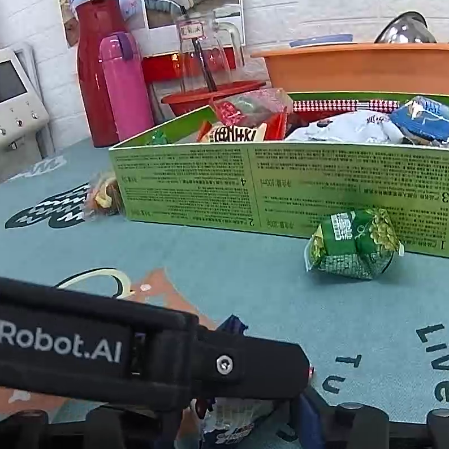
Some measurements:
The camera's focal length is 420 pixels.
Sorting detections by x descending, would the green pouch come before or after an object sitting exactly at the image centre? Before.
Pulling the green pouch to centre it in the picture: is the trailing edge its right or left side? Right.
